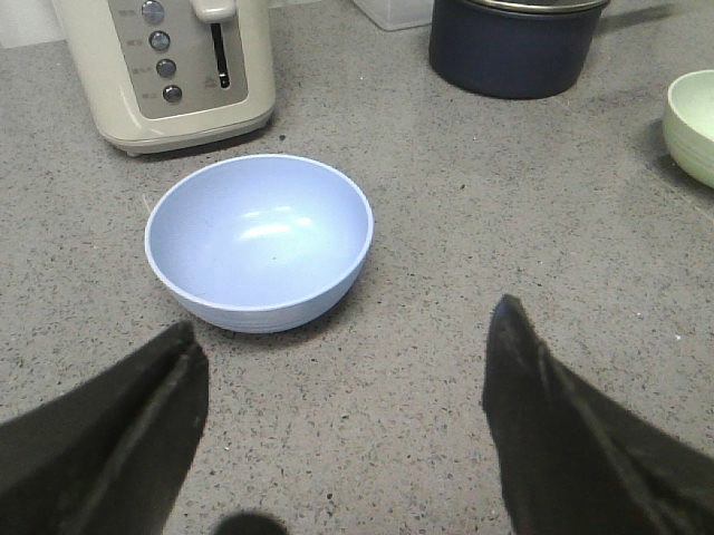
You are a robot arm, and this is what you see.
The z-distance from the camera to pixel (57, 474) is 2.6 inches.
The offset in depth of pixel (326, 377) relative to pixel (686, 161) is -4.4 inches.
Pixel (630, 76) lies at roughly 22.3 inches from the camera.
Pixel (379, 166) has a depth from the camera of 18.0 inches.
